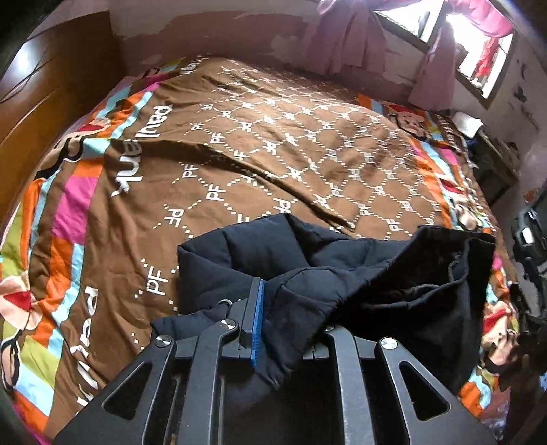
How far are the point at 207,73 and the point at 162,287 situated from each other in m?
0.70

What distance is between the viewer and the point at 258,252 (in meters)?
0.21

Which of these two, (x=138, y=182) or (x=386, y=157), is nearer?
(x=138, y=182)

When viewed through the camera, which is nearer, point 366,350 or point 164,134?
point 366,350

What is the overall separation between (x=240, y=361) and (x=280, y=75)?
38.87 inches

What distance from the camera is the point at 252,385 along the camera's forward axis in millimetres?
67

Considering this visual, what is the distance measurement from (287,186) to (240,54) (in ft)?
2.99

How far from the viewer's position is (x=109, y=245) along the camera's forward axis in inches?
10.82

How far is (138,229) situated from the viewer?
0.865 feet

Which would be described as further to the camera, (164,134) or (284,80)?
(284,80)

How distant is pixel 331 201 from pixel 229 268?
10.36 inches

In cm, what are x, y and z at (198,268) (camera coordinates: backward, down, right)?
(-19.2, 3.7, -7.3)

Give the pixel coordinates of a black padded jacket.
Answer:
(342,274)

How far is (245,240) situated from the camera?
220 mm

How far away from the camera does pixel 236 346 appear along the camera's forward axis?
0.07 metres

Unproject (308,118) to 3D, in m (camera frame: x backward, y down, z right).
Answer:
(-0.480, -0.288, 0.087)

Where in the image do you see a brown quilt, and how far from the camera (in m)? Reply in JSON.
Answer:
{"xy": [274, 147], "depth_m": 0.397}

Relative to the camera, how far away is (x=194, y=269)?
0.19 metres

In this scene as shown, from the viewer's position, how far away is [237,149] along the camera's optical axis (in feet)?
1.20
